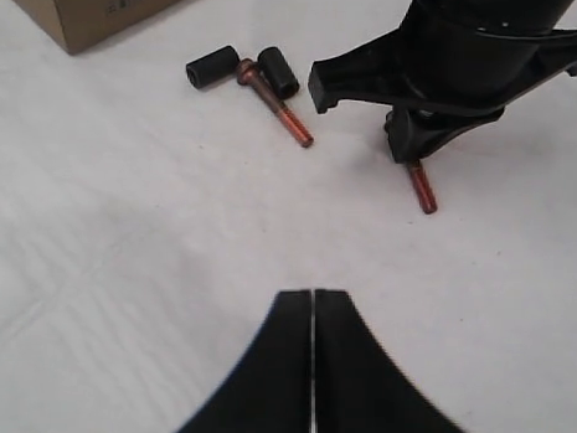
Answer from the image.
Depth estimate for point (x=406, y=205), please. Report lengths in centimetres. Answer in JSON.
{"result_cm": 38.5}

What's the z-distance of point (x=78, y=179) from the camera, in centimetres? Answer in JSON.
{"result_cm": 36.7}

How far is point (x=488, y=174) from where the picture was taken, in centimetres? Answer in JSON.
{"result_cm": 40.3}

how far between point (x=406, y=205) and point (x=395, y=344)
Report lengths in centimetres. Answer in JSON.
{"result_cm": 8.9}

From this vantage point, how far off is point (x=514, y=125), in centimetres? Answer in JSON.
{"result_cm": 42.4}

